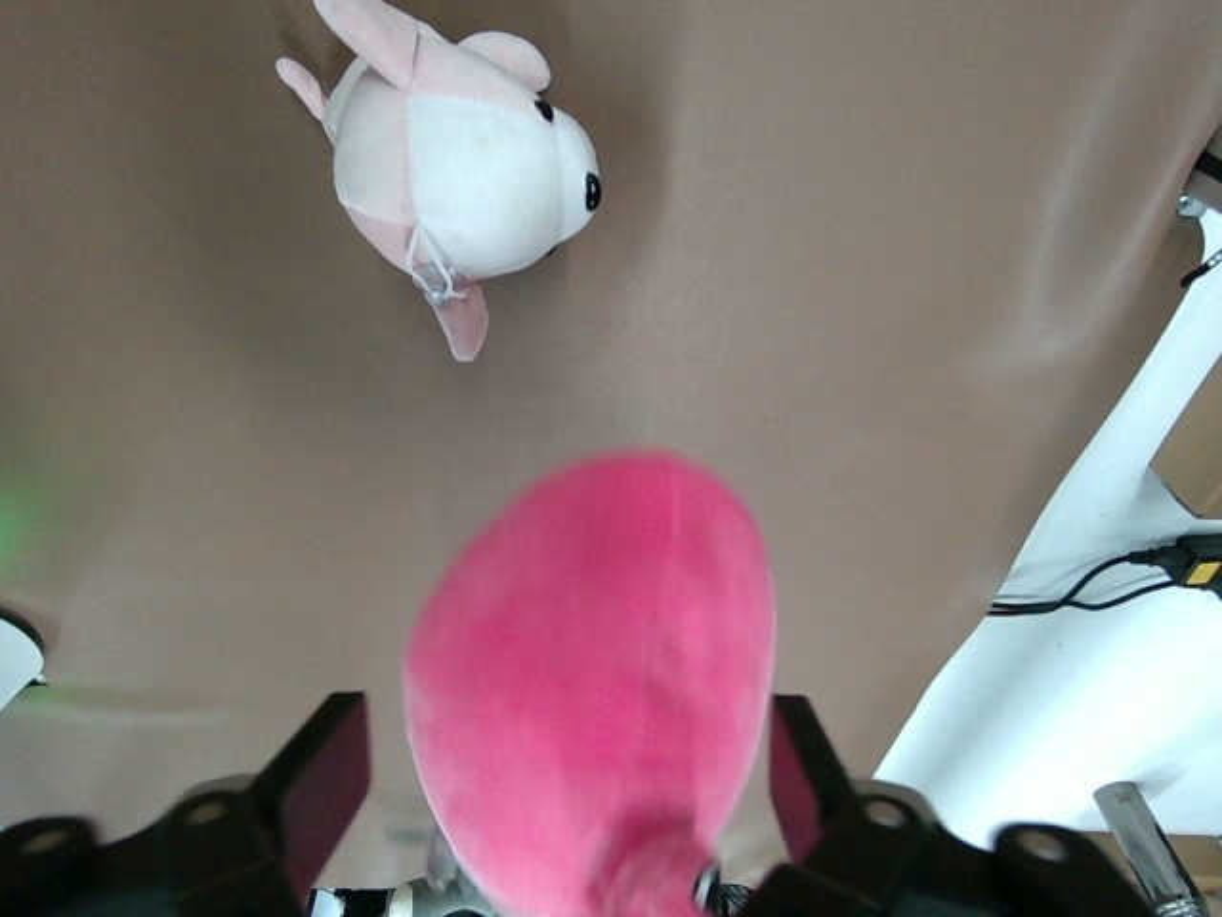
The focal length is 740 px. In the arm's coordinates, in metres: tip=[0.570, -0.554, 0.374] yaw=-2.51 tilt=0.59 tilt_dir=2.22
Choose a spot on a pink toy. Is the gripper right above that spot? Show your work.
Pink toy: pixel (587, 663)
Where the gripper would land: (569, 746)
Error right in the picture ≈ 0.004 m
Error up in the picture ≈ 0.000 m
Picture right, in the arm's axes = (cos(yaw), sin(yaw)) = (cos(-2.51), sin(-2.51)) = (-0.807, -0.590)
Picture up, in the arm's axes = (-sin(yaw), cos(yaw)) = (0.590, -0.807)
Move = error right × picture right + error up × picture up = 0.004 × (-0.807, -0.590) + 0.000 × (0.590, -0.807) = (-0.003, -0.002) m
Target = tip + move = (0.570, -0.554) + (-0.003, -0.002) = (0.567, -0.556) m
Length of the move = √((-0.003)² + (-0.002)²) = 0.004 m
Lined up (within 0.02 m)? 0.004 < 0.02, so yes
